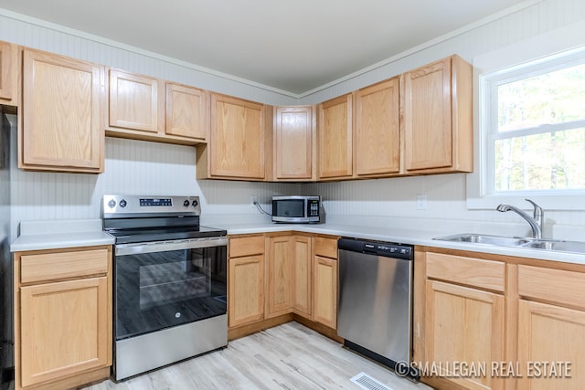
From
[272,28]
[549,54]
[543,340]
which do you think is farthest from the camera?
[272,28]

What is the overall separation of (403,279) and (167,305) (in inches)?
64.2

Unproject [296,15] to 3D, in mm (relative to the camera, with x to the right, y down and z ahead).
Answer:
(29, -1264, 2131)

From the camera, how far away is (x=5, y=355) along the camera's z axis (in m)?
1.86

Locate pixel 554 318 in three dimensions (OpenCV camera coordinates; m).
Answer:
(1.20, 0.57, 1.39)

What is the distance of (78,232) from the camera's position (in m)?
2.25

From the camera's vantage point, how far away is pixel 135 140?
2.61 meters

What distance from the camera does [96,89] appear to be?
2.17 meters

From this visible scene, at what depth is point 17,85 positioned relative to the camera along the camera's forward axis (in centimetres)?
189

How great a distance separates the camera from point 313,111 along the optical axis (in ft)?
10.2

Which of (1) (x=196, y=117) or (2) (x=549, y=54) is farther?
(1) (x=196, y=117)

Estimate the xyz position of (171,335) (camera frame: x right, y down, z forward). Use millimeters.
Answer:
(-856, 995, 2146)

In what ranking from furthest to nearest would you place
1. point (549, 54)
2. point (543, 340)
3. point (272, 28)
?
point (272, 28)
point (549, 54)
point (543, 340)

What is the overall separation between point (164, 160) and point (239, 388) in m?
1.95

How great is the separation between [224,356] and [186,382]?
1.23 feet

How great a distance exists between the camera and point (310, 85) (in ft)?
11.5

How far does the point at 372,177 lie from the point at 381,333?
1255 mm

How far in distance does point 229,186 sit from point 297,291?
1.26 meters

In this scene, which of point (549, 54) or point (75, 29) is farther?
point (75, 29)

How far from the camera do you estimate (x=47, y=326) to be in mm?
1760

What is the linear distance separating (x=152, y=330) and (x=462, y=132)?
2536 mm

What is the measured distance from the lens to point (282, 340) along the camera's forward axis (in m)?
2.55
